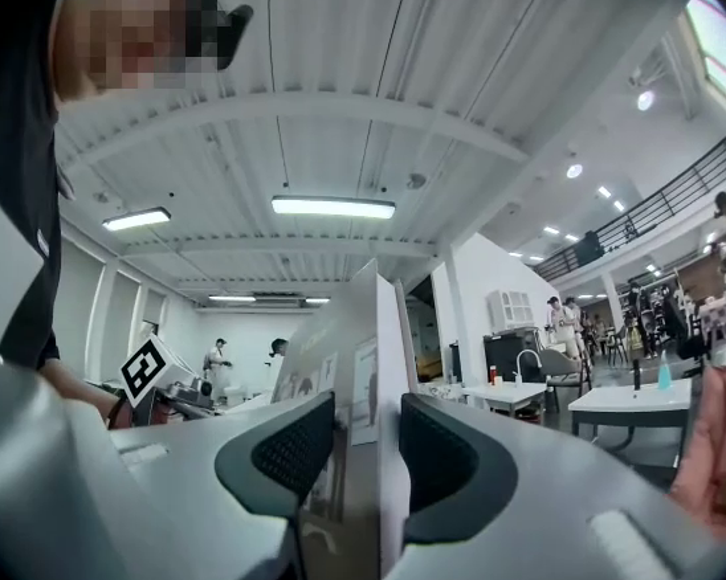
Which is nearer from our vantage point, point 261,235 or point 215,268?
point 261,235

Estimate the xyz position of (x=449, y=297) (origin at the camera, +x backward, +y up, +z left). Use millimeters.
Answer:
(-3333, -121, -1521)

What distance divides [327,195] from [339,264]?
5.639 ft

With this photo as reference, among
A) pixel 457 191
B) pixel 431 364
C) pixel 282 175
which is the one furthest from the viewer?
pixel 431 364

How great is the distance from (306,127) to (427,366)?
3.662 metres

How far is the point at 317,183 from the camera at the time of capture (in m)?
1.912

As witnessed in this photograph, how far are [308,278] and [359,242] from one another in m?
1.828

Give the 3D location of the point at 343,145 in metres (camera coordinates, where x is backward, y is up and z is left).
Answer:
(-1.514, 1.243, 0.171)

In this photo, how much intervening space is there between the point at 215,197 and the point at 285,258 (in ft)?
5.306

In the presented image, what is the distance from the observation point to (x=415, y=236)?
290.6 cm

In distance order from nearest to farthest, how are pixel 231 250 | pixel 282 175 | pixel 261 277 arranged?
1. pixel 282 175
2. pixel 231 250
3. pixel 261 277

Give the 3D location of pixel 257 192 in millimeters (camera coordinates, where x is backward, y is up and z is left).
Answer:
(-1931, 1059, 1140)

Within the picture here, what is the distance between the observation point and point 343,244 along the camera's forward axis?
2.882 m

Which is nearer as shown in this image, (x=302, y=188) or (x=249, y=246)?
(x=302, y=188)

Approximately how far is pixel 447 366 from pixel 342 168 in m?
3.086

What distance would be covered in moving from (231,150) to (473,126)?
203.1cm

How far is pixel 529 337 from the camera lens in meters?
1.811

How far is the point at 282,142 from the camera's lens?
4.681ft

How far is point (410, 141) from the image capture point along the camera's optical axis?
1478mm

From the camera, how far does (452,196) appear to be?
2104 millimetres

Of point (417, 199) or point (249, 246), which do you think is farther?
point (249, 246)

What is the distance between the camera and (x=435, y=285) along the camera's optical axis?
3.429m

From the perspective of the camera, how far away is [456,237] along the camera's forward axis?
2.480 metres
